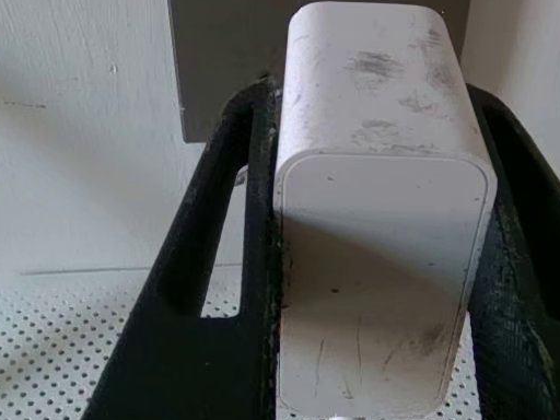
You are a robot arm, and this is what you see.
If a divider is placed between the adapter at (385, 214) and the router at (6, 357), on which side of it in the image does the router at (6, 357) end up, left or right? Left.
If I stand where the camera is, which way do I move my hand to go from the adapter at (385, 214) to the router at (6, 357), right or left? Left.
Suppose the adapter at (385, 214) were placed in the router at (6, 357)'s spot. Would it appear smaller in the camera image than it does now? Yes.
